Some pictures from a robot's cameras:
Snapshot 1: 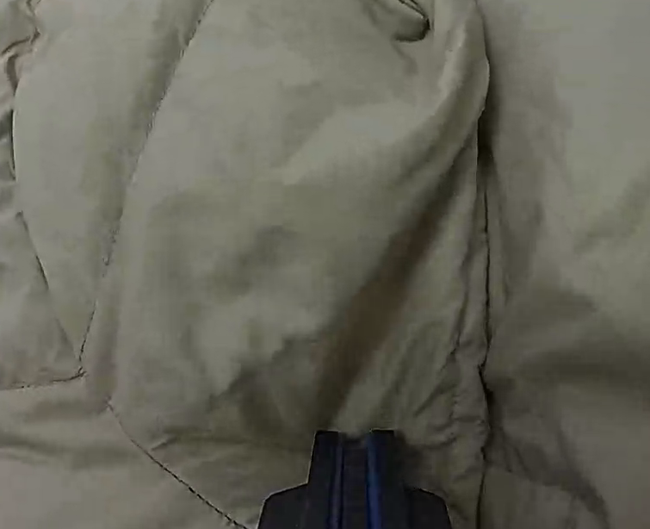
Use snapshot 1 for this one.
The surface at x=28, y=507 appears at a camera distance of 5 inches.
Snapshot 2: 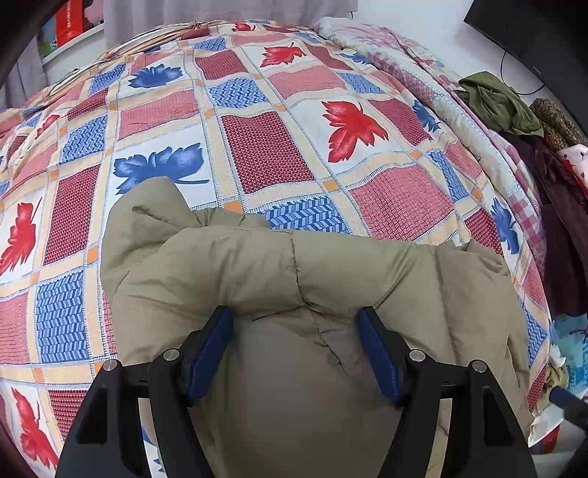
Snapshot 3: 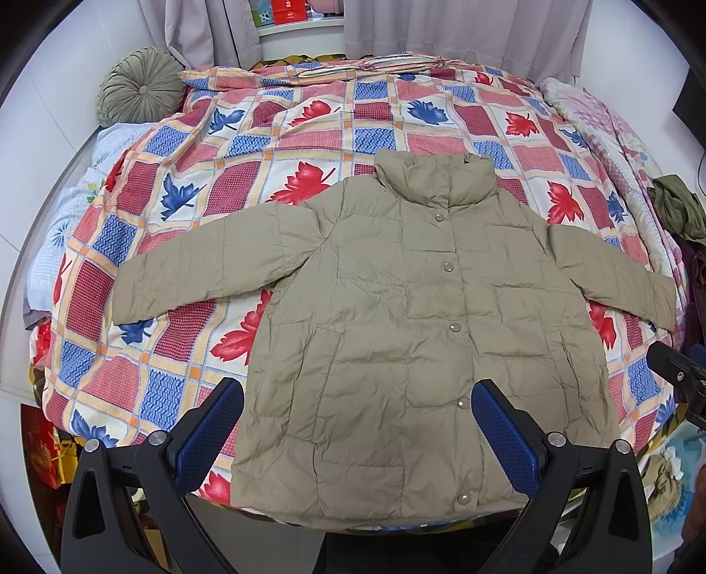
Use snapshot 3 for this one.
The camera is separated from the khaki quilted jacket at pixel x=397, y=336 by 13 inches.
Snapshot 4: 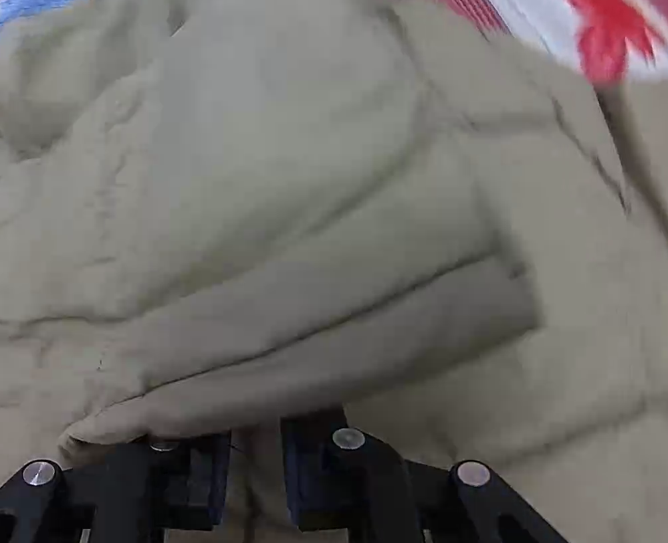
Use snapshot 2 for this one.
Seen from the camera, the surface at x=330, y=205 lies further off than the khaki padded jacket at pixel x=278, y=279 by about 5 inches.
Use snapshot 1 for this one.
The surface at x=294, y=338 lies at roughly 4 inches from the camera.
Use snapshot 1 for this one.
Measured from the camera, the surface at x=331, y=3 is 4 inches away.
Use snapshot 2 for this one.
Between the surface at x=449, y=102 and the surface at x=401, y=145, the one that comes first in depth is the surface at x=401, y=145.
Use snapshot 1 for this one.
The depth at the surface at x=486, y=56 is 4 inches.
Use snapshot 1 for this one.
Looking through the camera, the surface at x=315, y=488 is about 3 inches away.
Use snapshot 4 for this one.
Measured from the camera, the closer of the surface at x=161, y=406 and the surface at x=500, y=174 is the surface at x=161, y=406.
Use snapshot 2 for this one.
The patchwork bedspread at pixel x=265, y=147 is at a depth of 11 inches.
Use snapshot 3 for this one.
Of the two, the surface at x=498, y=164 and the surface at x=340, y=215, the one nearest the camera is the surface at x=340, y=215.
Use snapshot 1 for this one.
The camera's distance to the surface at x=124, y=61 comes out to 5 inches.
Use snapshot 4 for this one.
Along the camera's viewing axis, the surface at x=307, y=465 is 3 inches out.
